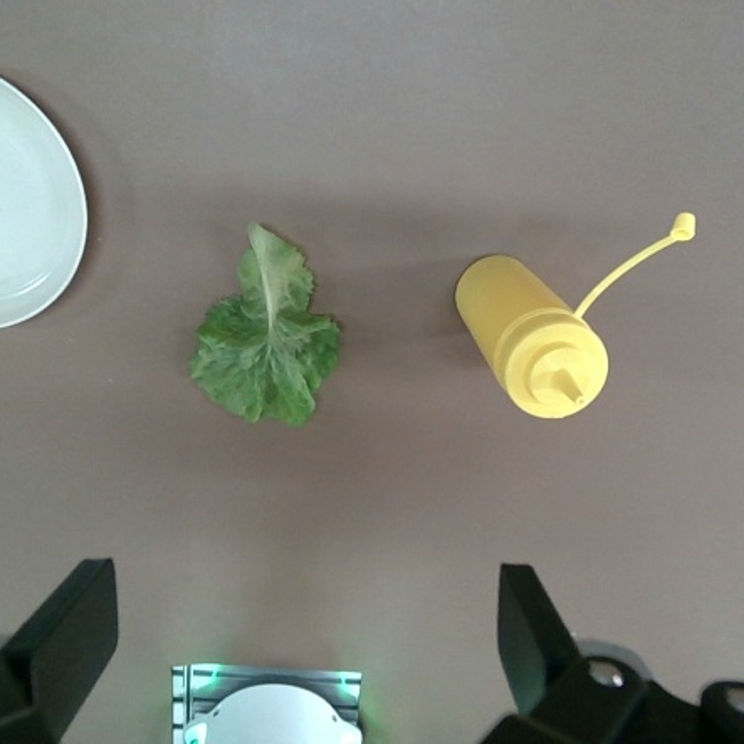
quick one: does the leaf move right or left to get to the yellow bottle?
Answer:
Right
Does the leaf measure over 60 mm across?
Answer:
Yes
